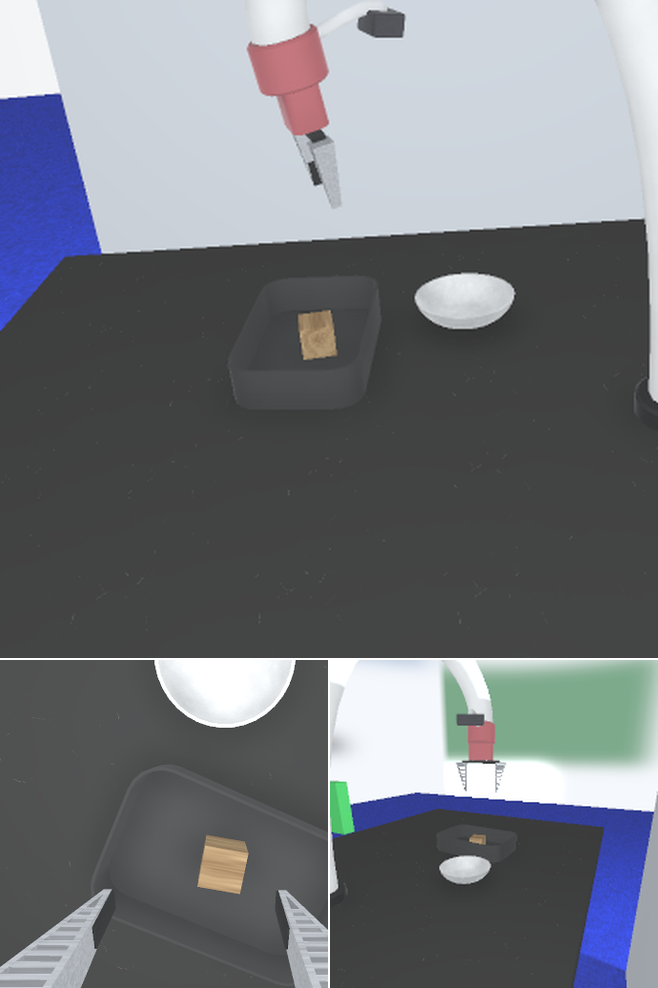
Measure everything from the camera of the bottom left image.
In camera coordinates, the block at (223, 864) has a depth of 12.3 inches.
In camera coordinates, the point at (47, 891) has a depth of 15.3 inches.
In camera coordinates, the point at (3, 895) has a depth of 15.6 inches.
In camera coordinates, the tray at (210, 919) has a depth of 14.5 inches.
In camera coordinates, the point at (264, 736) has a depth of 12.8 inches.
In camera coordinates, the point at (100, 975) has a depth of 15.9 inches.
